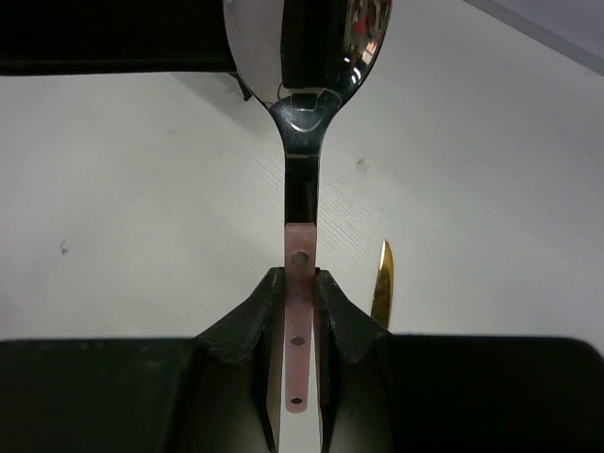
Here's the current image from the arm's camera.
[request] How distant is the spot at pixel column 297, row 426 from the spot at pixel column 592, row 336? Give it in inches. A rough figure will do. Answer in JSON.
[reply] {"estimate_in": 11}
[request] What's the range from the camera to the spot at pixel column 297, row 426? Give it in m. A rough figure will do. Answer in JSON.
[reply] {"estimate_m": 0.35}
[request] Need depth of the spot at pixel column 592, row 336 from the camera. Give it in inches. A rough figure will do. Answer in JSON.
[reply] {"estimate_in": 13}
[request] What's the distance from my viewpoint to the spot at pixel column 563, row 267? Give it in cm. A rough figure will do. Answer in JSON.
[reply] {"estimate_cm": 36}
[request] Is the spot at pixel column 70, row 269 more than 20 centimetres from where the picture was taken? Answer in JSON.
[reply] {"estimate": true}
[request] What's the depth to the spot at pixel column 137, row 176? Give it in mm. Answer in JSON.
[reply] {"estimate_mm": 445}
